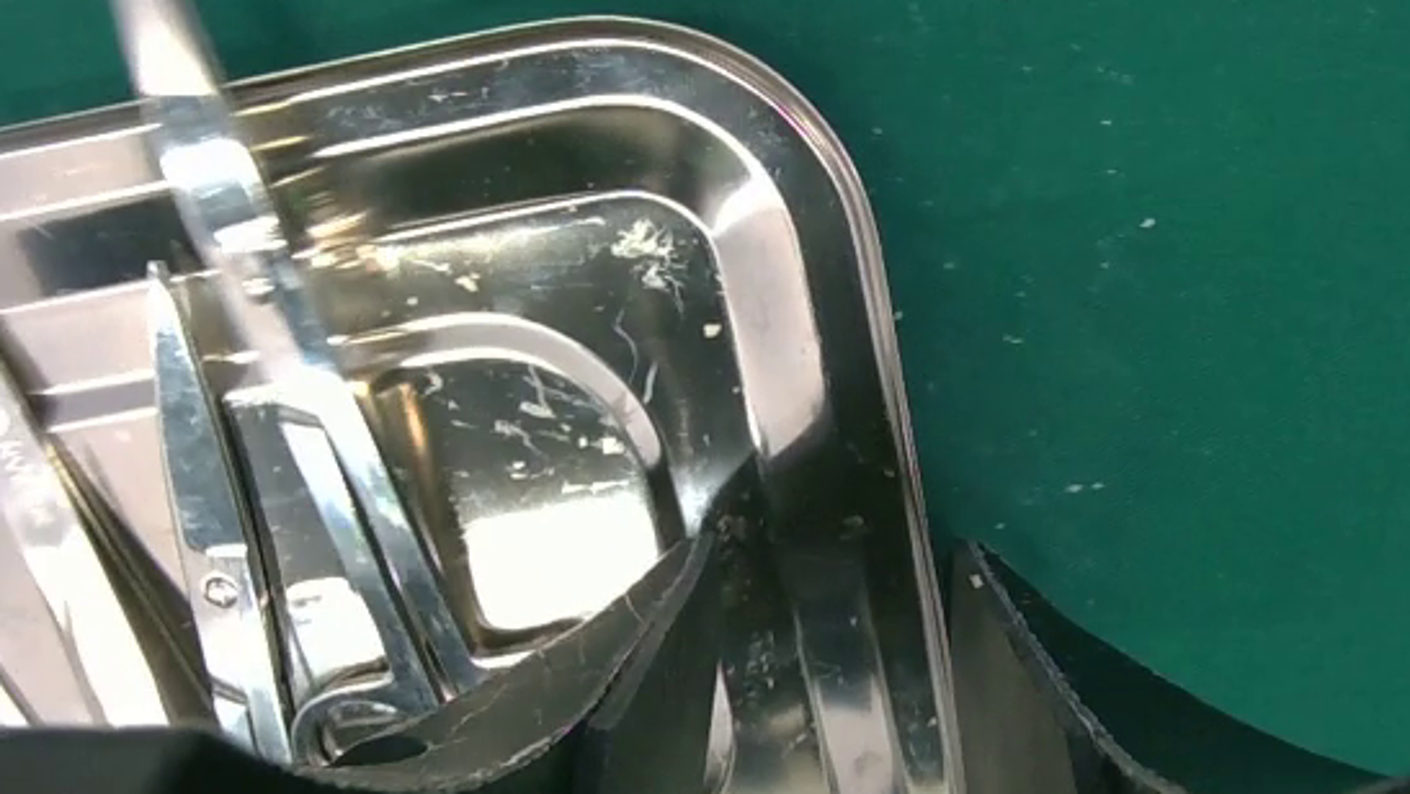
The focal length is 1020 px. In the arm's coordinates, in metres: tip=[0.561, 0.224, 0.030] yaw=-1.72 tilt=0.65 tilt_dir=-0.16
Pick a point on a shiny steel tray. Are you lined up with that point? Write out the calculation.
Shiny steel tray: pixel (594, 269)
Going straight down, the gripper lands at: (831, 561)
Offset right in the picture ≈ -0.033 m
Offset up in the picture ≈ 0.043 m
Picture right, in the arm's axes = (cos(yaw), sin(yaw)) = (cos(-1.72), sin(-1.72)) = (-0.149, -0.989)
Picture up, in the arm's axes = (-sin(yaw), cos(yaw)) = (0.989, -0.149)
Move = offset right × picture right + offset up × picture up = -0.033 × (-0.149, -0.989) + 0.043 × (0.989, -0.149) = (0.047, 0.026) m
New position = tip + move = (0.561, 0.224) + (0.047, 0.026) = (0.608, 0.250) m
Distance to move = √(0.047² + 0.026²) = 0.054 m
Lined up (within 0.02 m)? 0.054 ≥ 0.02, so no
